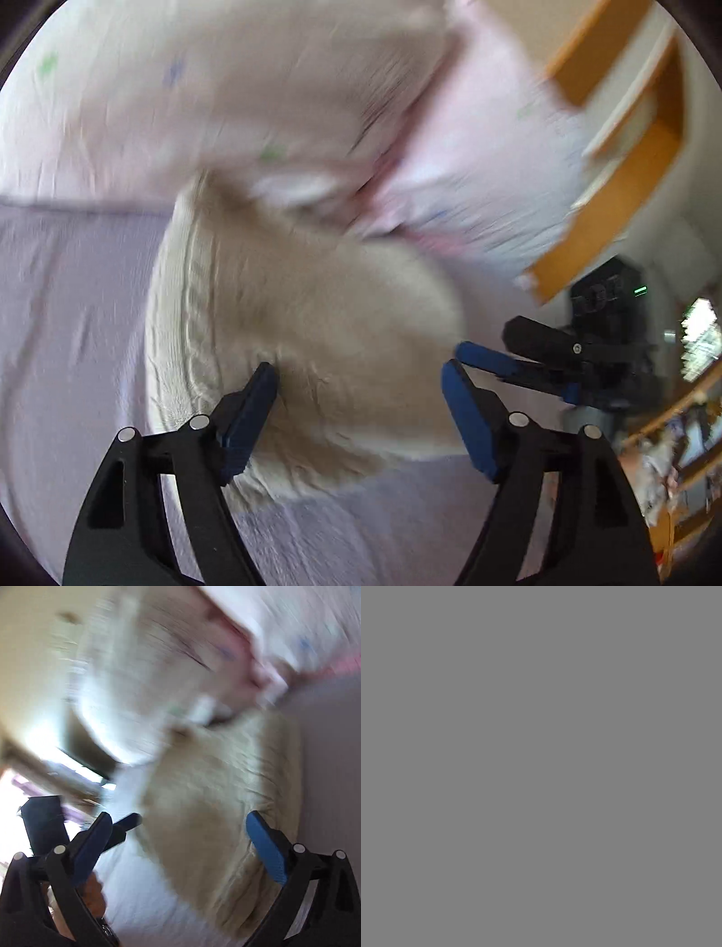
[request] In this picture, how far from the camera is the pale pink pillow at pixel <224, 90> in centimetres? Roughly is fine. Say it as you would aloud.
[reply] fifteen centimetres
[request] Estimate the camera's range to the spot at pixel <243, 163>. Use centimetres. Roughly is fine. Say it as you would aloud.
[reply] twenty centimetres
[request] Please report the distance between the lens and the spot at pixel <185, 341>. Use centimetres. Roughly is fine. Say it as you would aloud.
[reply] ten centimetres
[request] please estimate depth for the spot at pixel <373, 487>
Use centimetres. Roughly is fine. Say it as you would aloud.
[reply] fifteen centimetres
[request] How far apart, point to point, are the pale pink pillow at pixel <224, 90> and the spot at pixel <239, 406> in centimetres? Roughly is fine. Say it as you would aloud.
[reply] twenty-one centimetres
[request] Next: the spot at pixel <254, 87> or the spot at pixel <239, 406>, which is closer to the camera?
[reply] the spot at pixel <239, 406>
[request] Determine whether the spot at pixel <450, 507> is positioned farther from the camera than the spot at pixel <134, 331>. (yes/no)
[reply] yes
